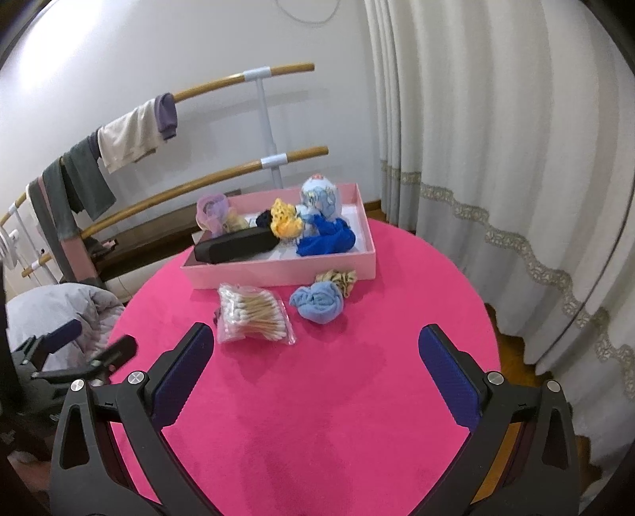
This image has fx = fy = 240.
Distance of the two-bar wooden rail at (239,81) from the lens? 89.7 cm
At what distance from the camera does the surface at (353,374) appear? 23.1 cm
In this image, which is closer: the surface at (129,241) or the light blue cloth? The light blue cloth
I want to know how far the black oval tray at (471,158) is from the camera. Not in the image
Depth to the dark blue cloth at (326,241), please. 35.6 cm
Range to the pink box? 32.5 cm
